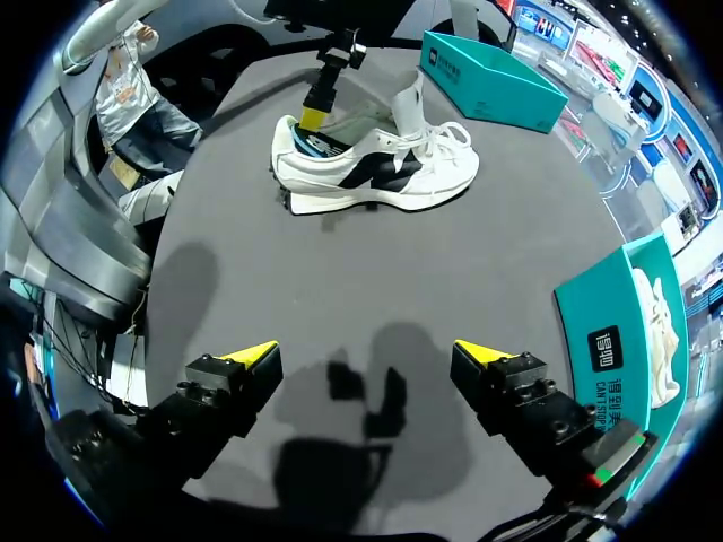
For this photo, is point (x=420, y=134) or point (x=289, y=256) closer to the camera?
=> Point (x=420, y=134), I think.
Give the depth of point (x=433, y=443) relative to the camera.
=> 197 millimeters.
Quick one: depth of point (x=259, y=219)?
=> Roughly 312 millimeters.
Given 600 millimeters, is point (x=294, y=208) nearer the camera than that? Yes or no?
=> yes
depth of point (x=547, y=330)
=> About 249 millimeters.
